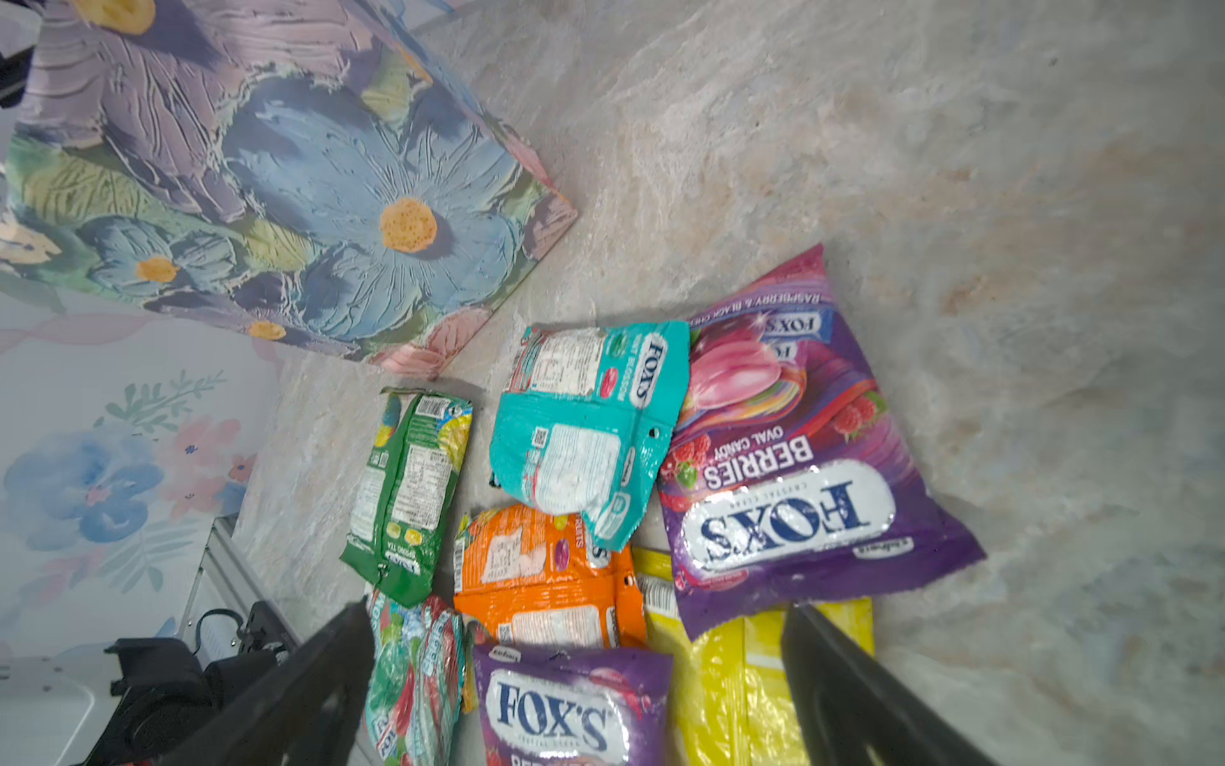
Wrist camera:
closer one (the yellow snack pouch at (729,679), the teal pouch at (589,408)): yellow snack pouch
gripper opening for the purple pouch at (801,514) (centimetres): 12
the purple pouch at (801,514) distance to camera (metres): 0.21
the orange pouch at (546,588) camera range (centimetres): 27
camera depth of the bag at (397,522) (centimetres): 36
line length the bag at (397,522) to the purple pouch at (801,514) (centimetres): 31
